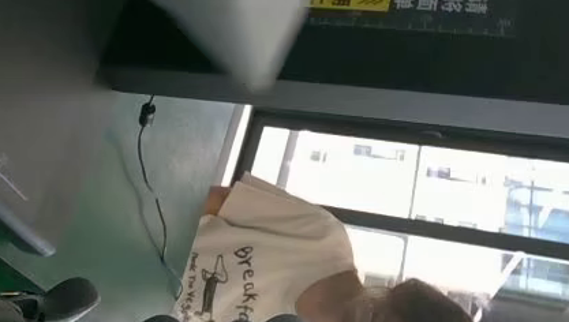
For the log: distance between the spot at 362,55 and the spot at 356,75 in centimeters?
1.7 cm

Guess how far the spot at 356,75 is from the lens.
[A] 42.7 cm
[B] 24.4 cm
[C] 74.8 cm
[A] 42.7 cm

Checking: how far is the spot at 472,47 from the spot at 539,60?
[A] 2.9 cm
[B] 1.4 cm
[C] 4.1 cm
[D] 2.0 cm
[C] 4.1 cm

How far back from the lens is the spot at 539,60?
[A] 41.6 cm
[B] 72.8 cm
[A] 41.6 cm

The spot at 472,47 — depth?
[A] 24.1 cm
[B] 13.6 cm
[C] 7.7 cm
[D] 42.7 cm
[D] 42.7 cm

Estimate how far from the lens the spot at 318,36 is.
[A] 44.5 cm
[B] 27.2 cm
[A] 44.5 cm

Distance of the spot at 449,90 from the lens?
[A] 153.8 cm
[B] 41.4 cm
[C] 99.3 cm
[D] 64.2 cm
[B] 41.4 cm

